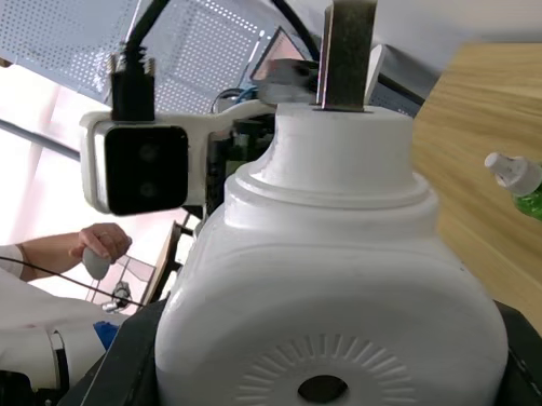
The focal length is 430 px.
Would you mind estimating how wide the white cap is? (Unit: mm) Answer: 25
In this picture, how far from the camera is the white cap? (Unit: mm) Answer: 330
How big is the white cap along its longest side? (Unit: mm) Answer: 45
